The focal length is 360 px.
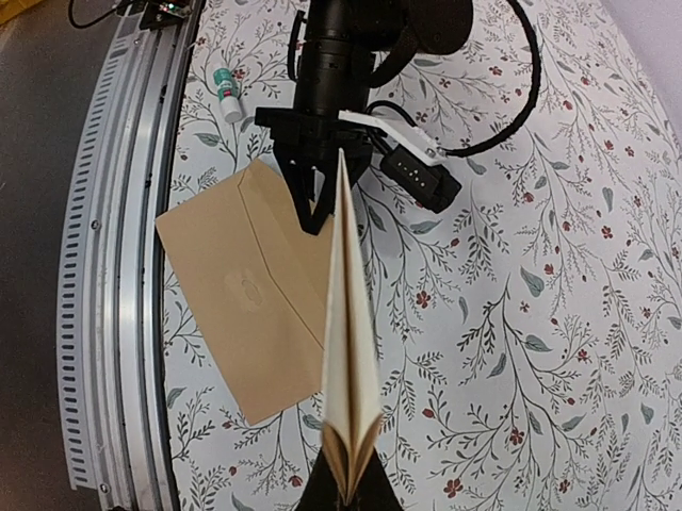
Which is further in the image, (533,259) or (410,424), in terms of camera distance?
(533,259)

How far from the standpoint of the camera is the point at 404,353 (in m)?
0.304

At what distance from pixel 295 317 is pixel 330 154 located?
0.480ft

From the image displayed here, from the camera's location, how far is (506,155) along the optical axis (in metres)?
0.355

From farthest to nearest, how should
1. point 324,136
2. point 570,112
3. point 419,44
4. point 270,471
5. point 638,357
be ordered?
1. point 570,112
2. point 638,357
3. point 270,471
4. point 324,136
5. point 419,44

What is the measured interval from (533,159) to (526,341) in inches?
7.74

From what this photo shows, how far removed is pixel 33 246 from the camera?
32.1 cm

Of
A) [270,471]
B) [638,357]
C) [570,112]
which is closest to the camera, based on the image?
[270,471]

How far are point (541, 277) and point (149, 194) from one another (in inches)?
16.09

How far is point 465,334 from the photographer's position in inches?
12.16

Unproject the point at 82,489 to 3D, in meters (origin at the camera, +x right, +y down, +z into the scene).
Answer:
(-0.273, 0.248, 0.257)

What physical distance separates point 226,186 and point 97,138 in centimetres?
19.7

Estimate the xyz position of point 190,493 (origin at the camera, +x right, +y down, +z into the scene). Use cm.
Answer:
(-14.2, 22.4, 26.7)

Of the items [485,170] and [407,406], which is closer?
[407,406]

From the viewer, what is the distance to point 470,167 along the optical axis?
35.0 cm

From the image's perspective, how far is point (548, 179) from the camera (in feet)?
1.147

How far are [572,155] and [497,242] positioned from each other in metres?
0.163

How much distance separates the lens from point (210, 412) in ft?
0.946

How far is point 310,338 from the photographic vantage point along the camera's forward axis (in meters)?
0.306

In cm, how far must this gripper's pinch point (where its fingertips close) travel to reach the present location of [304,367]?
21.4

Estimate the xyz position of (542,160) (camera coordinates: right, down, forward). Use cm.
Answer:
(22.4, -10.4, 35.5)

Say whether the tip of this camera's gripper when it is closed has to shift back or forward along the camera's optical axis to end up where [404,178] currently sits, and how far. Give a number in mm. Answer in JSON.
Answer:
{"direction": "forward", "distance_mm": 141}

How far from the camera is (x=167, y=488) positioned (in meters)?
0.267

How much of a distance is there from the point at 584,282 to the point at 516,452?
0.186 meters

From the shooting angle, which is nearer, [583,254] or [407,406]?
[407,406]

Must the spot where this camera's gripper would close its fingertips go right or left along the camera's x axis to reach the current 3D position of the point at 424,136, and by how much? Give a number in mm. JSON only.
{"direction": "right", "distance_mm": 54}

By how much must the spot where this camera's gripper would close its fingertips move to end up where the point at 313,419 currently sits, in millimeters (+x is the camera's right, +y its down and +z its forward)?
(-26, 90, 196)
